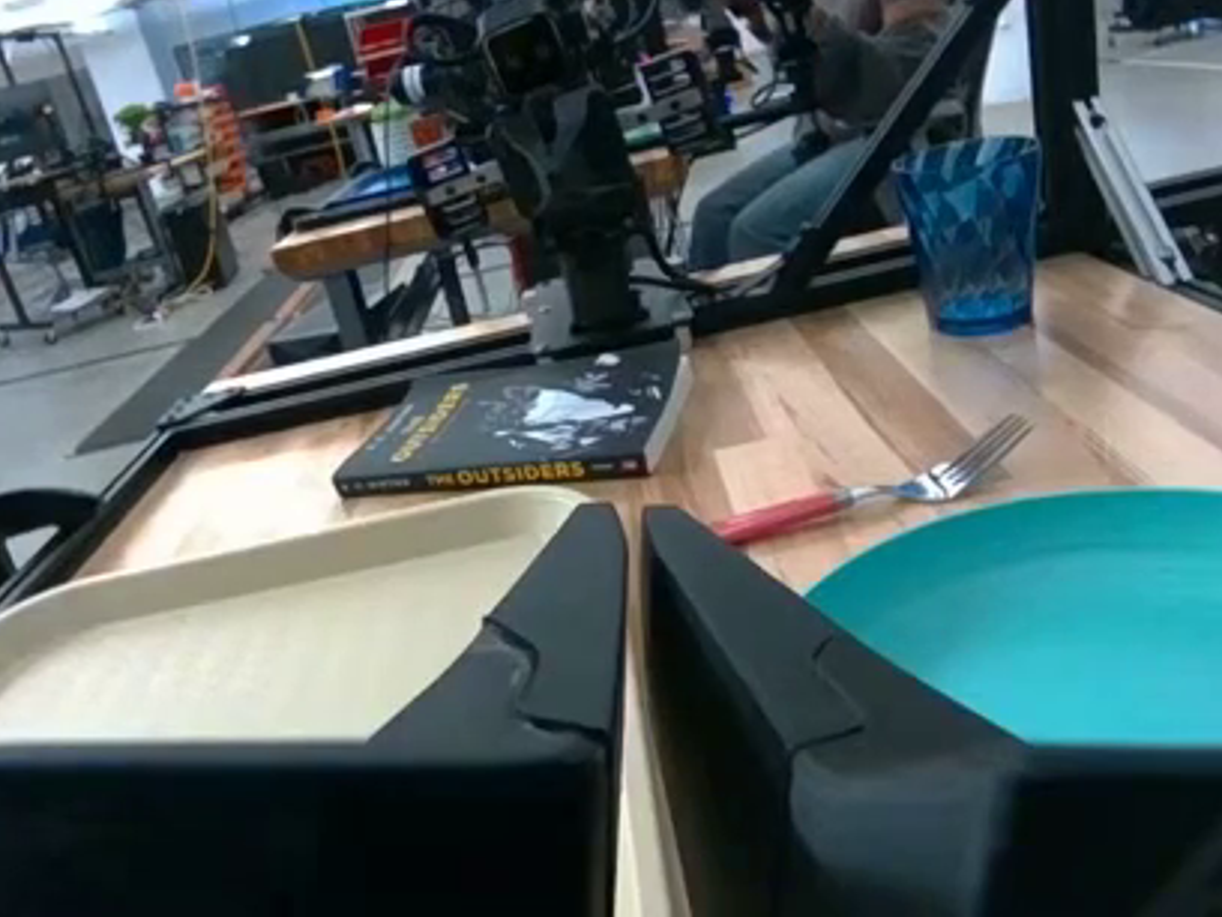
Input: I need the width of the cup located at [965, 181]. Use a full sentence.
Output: The real width of the cup located at [965, 181] is roughly 3.0 inches.
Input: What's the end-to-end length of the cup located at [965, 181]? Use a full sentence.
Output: Along its longest axis, the cup located at [965, 181] measures 4.9 inches.
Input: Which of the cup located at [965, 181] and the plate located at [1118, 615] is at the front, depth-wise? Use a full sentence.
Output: In the comparison between the cup located at [965, 181] and the plate located at [1118, 615], the closer to the camera is the plate.
